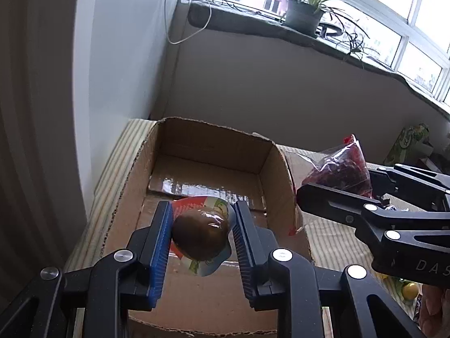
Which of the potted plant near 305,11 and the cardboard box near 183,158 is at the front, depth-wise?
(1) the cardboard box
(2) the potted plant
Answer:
(1)
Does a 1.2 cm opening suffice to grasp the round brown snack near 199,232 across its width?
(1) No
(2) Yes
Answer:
(1)
